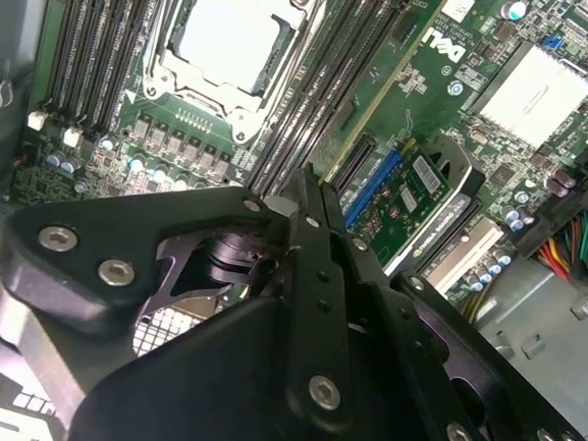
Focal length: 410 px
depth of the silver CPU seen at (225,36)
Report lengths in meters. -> 0.204 m
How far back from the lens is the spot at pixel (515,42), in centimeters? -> 21.2 cm
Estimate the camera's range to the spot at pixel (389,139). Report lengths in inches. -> 9.5 in
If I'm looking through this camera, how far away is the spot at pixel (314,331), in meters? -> 0.077 m
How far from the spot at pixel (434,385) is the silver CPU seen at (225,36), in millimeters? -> 189 mm
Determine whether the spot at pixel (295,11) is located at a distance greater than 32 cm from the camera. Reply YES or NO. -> NO
